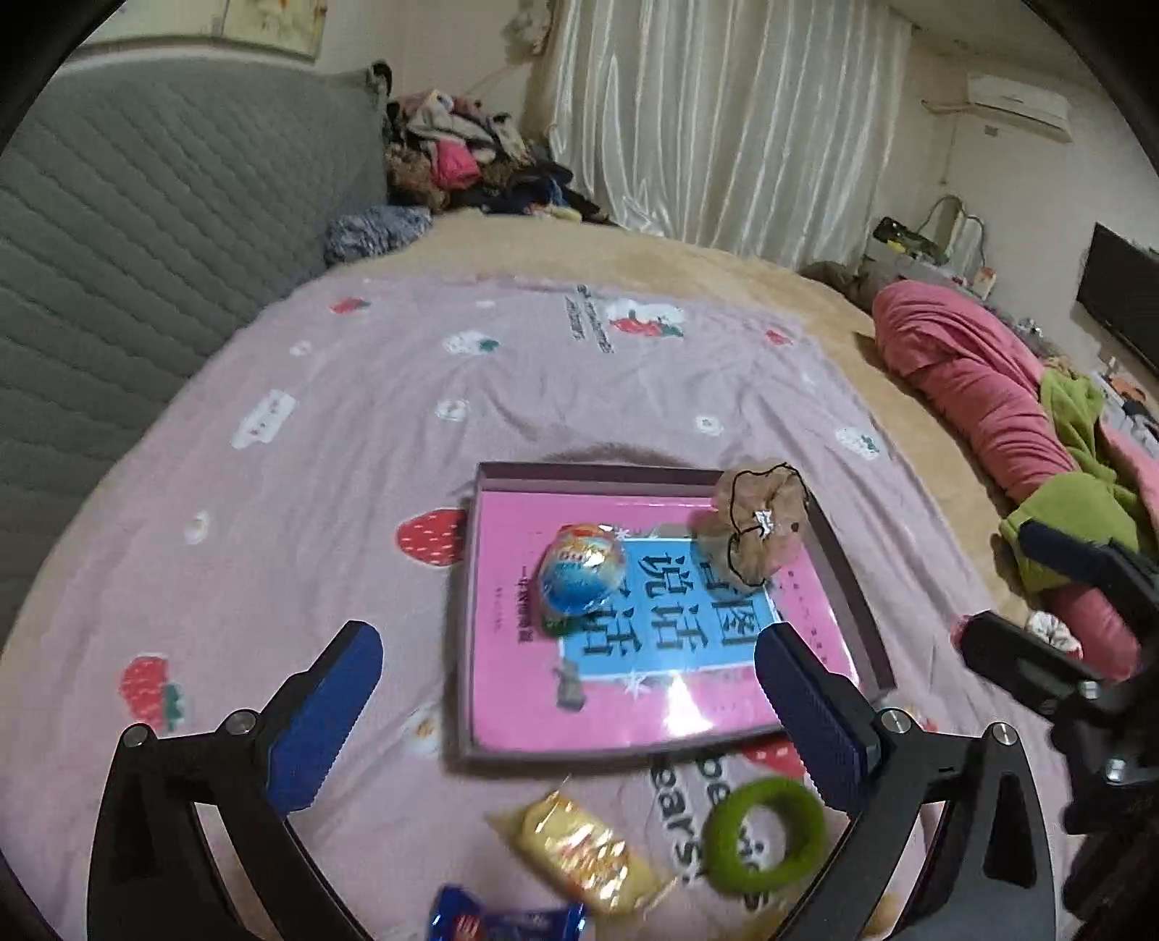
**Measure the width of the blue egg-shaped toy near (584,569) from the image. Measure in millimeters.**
59 millimeters

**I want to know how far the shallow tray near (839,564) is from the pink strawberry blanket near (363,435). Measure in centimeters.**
45.3 centimeters

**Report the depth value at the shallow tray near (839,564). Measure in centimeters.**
33.8 centimeters

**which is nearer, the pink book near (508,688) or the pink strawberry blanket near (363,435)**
the pink book

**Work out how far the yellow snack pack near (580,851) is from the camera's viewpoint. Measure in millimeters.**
175 millimeters

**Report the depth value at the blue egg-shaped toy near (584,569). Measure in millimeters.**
278 millimeters

